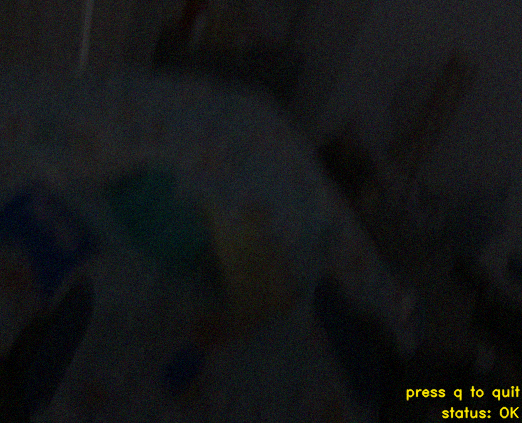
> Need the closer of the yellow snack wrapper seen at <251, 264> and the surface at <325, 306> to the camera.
The surface at <325, 306>.
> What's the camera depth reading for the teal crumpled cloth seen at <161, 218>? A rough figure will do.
9 in.
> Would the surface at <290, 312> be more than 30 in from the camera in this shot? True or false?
False.
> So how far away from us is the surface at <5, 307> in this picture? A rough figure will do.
7 in.
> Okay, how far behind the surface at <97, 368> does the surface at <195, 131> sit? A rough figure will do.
9 in.
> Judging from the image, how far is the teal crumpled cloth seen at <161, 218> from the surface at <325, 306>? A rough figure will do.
6 in.
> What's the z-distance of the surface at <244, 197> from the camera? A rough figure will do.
14 in.
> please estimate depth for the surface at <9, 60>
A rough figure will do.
30 in.
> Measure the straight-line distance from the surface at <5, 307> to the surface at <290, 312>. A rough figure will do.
9 in.
